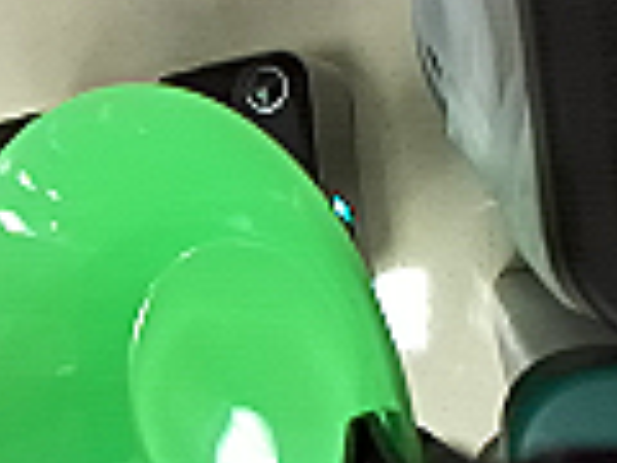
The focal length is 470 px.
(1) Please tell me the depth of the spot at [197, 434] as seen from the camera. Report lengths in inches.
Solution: approx. 7.5 in
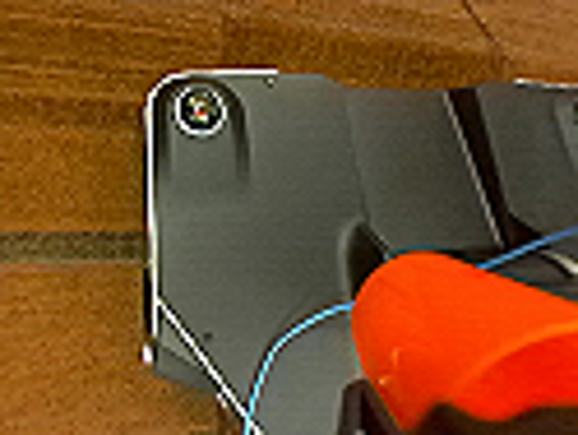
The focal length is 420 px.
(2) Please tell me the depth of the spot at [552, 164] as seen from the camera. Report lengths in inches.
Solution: approx. 21.8 in
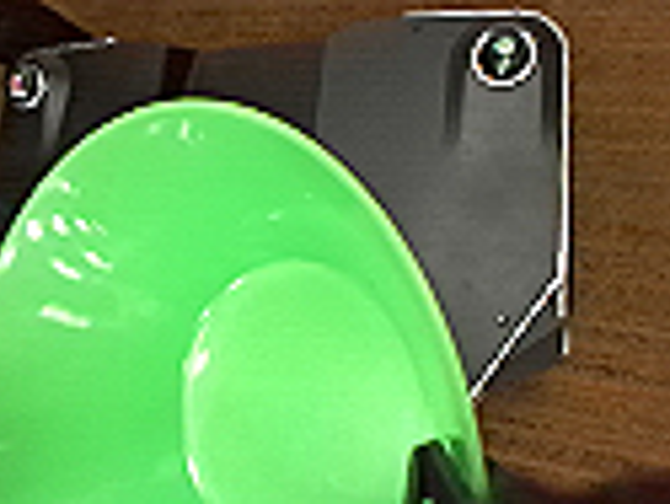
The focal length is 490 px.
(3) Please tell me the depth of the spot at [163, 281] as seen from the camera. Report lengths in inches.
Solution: approx. 7.3 in
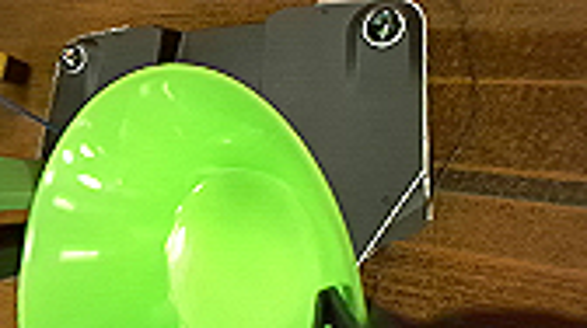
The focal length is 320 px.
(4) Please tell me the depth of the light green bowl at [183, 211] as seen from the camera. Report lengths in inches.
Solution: approx. 7.0 in
